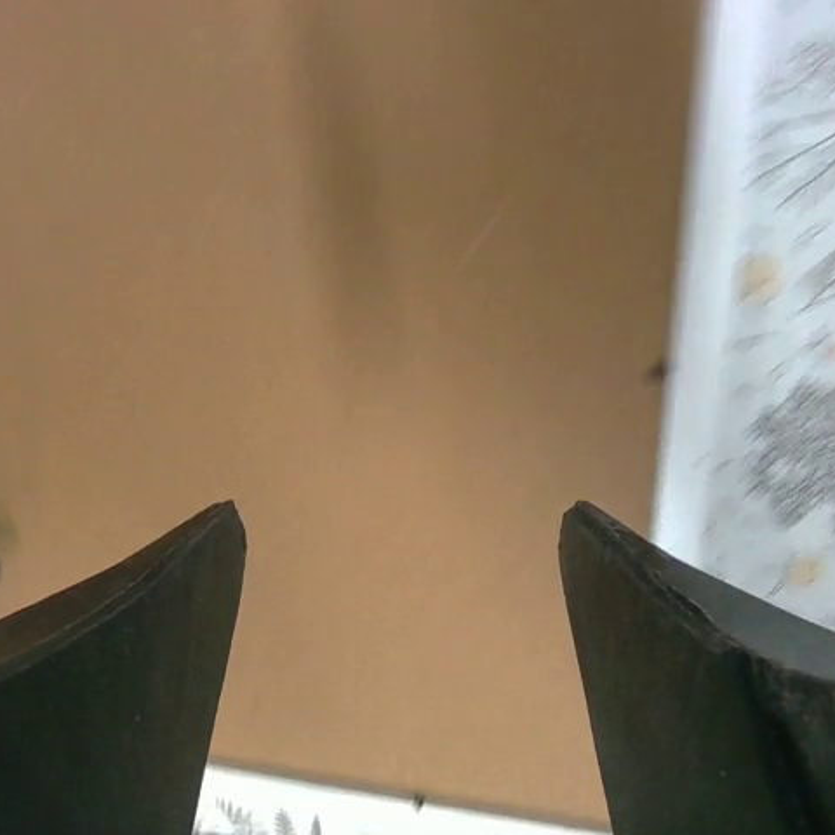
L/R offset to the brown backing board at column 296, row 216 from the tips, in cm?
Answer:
left 4
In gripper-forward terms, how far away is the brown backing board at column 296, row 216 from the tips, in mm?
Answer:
153
